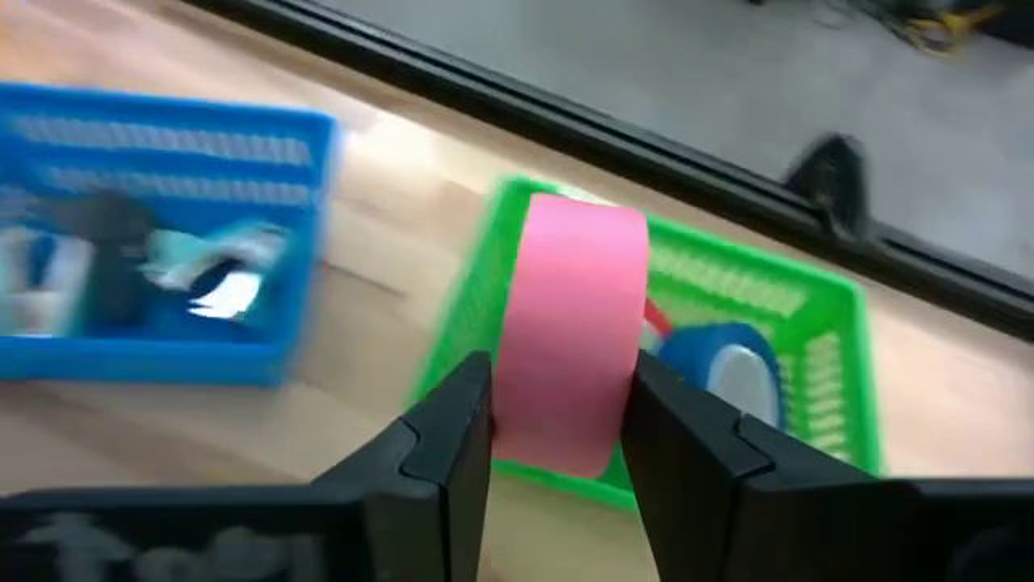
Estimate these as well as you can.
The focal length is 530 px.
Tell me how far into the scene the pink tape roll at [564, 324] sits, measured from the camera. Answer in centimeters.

Around 9.3 centimeters

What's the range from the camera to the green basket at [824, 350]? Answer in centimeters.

Around 22.3 centimeters

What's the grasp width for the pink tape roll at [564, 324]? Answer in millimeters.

Around 24 millimeters

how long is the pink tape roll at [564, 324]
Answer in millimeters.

Around 53 millimeters

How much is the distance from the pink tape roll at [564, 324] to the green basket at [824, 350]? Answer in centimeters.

Around 18.1 centimeters

